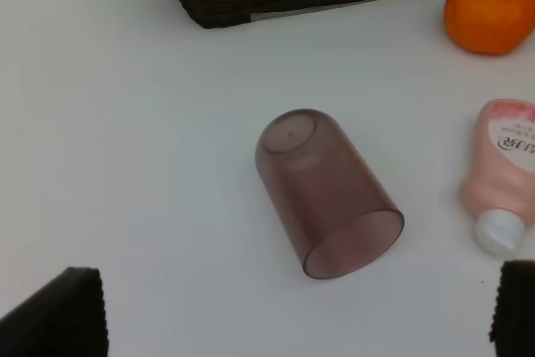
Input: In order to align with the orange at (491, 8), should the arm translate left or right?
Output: right
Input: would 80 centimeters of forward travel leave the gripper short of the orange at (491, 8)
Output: No.
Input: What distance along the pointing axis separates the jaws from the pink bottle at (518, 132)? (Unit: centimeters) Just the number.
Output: 24.3
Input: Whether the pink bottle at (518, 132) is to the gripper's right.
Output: Yes.
